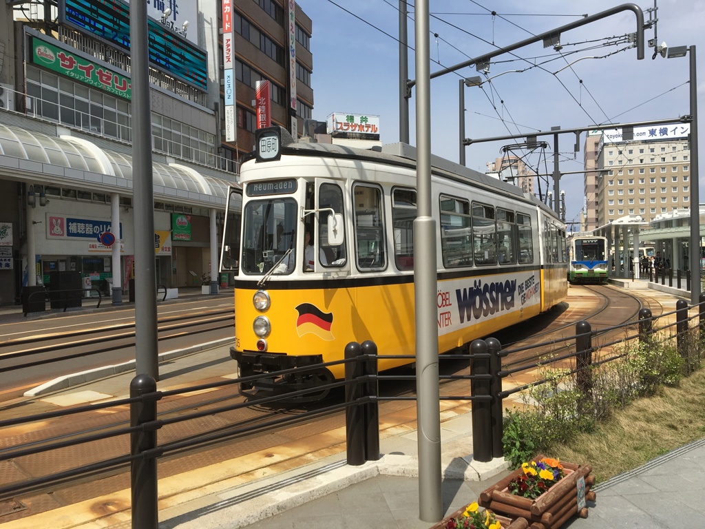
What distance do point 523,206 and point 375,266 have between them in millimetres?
6841

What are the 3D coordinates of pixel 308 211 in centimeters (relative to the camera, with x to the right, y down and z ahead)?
(-52, -63, 673)

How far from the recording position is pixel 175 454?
574 cm

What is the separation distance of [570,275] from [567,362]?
102 feet

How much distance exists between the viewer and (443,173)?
29.3 ft

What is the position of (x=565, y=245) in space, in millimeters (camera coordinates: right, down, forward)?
(7442, -661, 19734)

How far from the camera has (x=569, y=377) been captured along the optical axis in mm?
6270

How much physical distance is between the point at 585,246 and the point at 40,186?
31.6 meters

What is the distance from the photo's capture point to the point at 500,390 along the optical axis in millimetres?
5148

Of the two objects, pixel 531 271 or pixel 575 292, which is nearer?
pixel 531 271

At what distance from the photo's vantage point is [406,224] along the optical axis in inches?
310

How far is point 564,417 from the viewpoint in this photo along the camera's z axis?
18.4 ft

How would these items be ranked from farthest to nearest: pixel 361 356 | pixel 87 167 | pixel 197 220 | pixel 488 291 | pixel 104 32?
1. pixel 197 220
2. pixel 104 32
3. pixel 87 167
4. pixel 488 291
5. pixel 361 356

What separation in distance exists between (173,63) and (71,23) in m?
9.56

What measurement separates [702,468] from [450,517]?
2.91 metres

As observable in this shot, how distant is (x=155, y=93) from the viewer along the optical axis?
119 ft

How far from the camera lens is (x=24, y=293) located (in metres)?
21.4

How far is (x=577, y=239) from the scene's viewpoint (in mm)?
36812

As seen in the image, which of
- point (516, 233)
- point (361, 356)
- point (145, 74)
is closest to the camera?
point (361, 356)

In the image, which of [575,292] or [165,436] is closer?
[165,436]

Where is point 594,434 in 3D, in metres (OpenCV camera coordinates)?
(2.47, 1.73, 5.76)

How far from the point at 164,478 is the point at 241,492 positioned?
997 millimetres

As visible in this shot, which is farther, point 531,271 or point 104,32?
point 104,32
